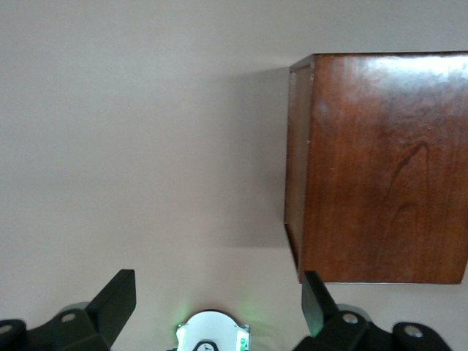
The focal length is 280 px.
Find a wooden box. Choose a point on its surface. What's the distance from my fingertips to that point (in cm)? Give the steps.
Where the fingertips would meet: at (218, 285), depth ~ 16.4 cm
Wooden box: at (376, 206), depth ~ 41.4 cm
Forward = object depth - fingertip depth = 41.4 - 16.4 = 25.0 cm
Right of the fingertips ~ 21.6 cm
Down from the fingertips ~ -2.1 cm
Total distance = sqrt(forward**2 + right**2 + down**2) = sqrt(25.0**2 + 21.6**2 + (-2.1)**2) = 33.1 cm
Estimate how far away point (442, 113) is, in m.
0.372
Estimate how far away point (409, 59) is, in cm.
35.6
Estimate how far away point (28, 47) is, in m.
0.569
